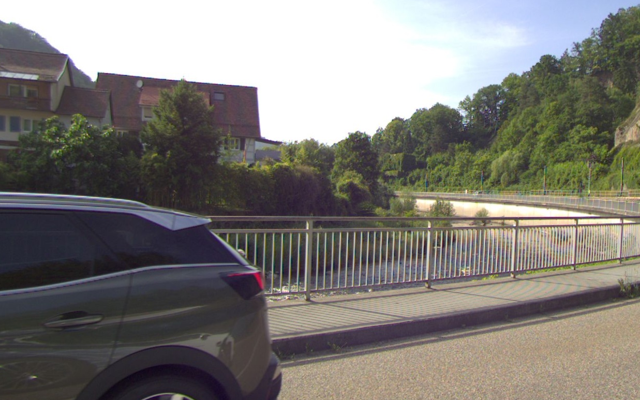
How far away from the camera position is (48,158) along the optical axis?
128 feet

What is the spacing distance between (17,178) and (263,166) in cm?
1919

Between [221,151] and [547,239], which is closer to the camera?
[547,239]

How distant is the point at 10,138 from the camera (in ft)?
148

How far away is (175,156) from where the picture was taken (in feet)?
140

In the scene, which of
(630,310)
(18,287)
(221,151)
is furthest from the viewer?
(221,151)

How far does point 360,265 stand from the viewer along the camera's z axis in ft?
11.2

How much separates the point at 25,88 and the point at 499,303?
157ft

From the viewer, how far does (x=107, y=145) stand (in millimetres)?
42483

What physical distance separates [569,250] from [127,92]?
5614cm

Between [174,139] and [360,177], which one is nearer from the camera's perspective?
[174,139]

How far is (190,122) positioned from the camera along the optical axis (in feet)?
143

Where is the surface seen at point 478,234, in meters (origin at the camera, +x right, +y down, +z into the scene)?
(3.04, 0.64, 9.49)

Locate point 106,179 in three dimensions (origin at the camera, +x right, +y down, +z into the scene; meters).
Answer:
(-16.12, -1.47, 40.36)

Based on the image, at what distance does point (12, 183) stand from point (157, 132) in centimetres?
1106

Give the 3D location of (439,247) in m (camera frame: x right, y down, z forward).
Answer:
(2.14, 0.82, 8.94)

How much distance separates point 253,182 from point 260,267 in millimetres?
44514

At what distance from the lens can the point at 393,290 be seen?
8.28 metres

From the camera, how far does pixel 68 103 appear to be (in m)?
46.3

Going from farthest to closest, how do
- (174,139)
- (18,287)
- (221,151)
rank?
1. (221,151)
2. (174,139)
3. (18,287)

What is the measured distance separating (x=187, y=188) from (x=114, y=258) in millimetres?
41760

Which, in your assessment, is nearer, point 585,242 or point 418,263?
point 418,263

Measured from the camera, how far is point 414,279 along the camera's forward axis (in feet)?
28.0
